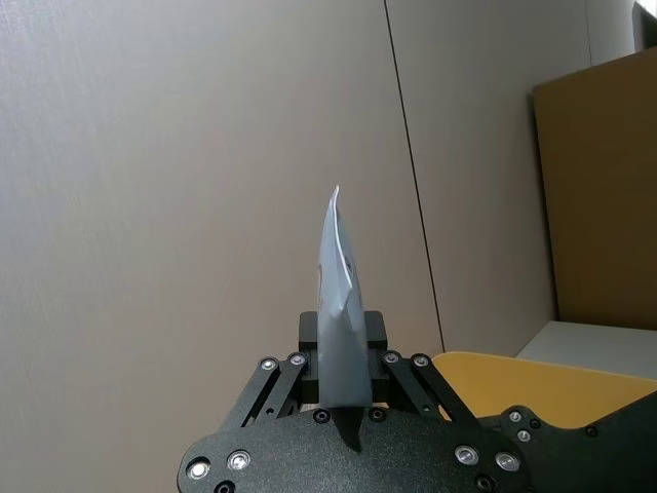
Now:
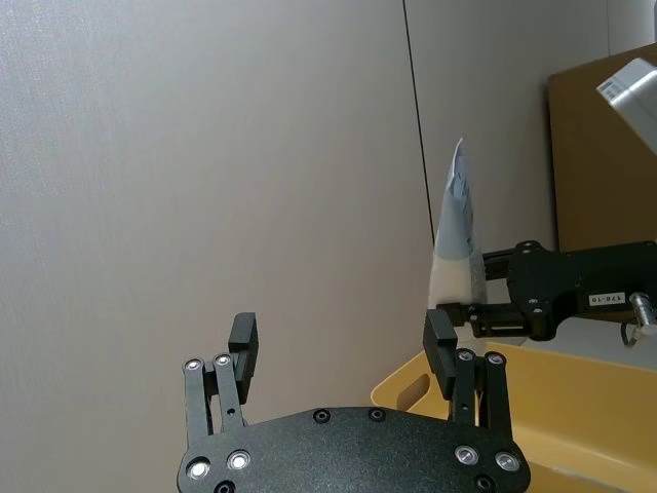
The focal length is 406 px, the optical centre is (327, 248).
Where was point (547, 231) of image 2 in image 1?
[536, 238]
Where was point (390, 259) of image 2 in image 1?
[383, 272]
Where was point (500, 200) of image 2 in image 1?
[489, 209]
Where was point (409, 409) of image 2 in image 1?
hidden
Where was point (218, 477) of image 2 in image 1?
on the gripper
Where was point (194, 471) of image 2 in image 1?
on the gripper
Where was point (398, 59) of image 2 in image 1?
[387, 74]
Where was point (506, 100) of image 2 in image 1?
[493, 110]
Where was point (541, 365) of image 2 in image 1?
[534, 373]
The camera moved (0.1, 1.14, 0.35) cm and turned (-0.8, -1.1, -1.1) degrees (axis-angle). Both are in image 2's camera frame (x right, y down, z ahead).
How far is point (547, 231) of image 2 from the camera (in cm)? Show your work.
Same point in image 1: (536, 238)
Lens distortion: small
Corrected for the turn = (536, 238) rotated by (0.8, 1.1, 1.1) degrees = (546, 236)
Parallax in y = 236 - 231 = 5 px, too small to triangulate
Depth: about 85.1 cm
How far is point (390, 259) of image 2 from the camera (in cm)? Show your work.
Same point in image 1: (383, 272)
Lens distortion: small
Corrected for the turn = (383, 272) rotated by (0.8, 1.1, 1.1) degrees = (391, 268)
Parallax in y = 268 - 259 = 9 px, too small to triangulate
Depth: about 51.6 cm
